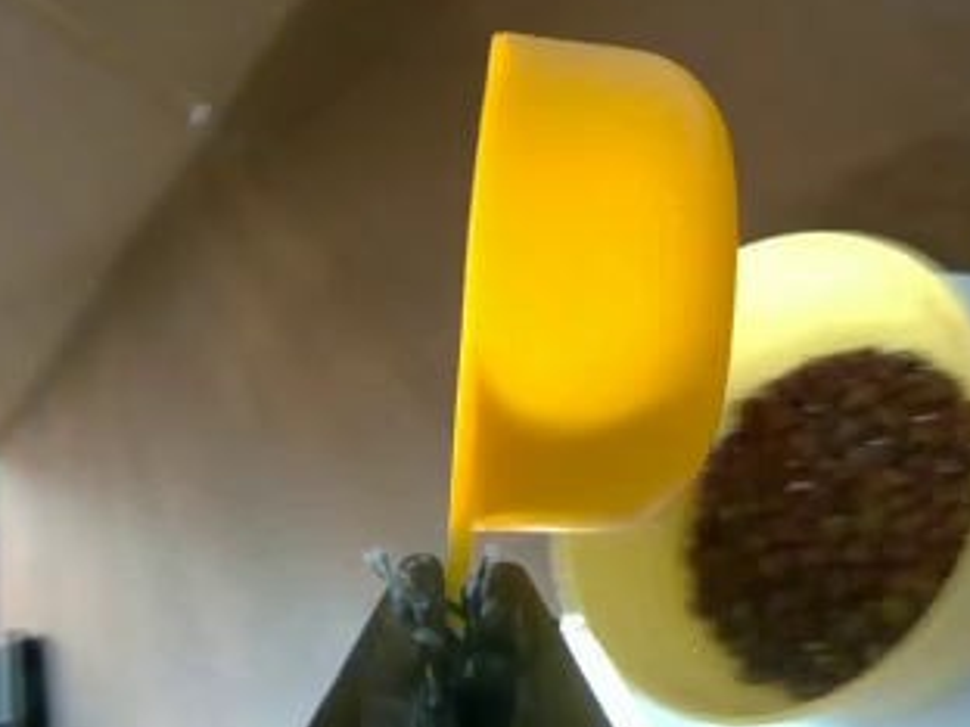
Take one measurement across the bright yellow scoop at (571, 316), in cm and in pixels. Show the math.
Real size ≈ 2.7 cm
Edges: (463, 308), (730, 328)
Size in pixels = √((730 − 463)² + (328 − 308)²) = 268 px
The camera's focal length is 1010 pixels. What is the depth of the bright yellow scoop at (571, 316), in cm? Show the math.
Distance from the camera = focal length × real size / size in pixels = 1010 × 2.7 / 268 = 10.2 cm
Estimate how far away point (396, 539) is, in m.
0.452
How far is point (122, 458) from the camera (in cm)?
72.0
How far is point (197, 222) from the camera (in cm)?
85.4
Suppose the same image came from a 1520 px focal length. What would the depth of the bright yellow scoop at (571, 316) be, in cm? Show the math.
Distance from the camera = focal length × real size / size in pixels = 1520 × 2.7 / 268 = 15.3 cm
